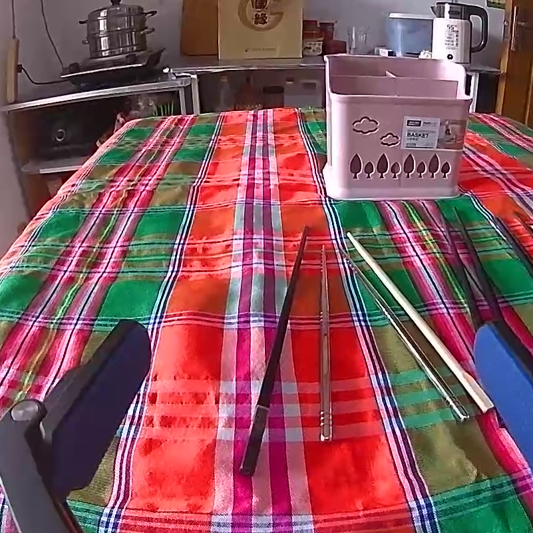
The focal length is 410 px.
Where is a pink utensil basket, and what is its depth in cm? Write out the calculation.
Position in the image: (396, 128)
Opposite edges: (326, 127), (466, 129)
Size in pixels = sqrt((466 - 326)^2 + (129 - 127)^2) = 140 px
Actual size: about 14.6 cm
Distance from the camera = focal length * actual size / size in pixels = 410 * 14.6 / 140 = 42.8 cm
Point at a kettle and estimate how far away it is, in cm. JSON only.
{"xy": [459, 31], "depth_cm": 130.0}
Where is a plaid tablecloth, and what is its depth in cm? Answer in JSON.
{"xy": [199, 221], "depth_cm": 38.0}
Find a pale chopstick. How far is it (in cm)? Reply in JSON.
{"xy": [416, 317], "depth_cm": 26.1}
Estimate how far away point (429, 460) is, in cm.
16.7
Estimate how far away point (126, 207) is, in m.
0.399
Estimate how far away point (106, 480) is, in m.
0.145
